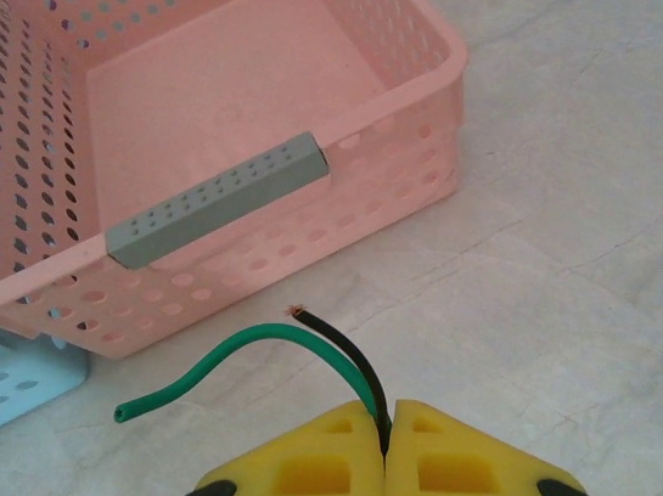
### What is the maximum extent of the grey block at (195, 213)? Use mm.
78 mm.

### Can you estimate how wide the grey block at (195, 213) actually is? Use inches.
0.6 in.

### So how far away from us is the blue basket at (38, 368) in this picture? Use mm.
209 mm.

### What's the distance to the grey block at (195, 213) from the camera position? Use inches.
6.3 in.

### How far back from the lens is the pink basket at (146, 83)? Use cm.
34.9 cm.

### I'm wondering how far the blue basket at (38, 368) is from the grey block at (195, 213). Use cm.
11.9 cm.

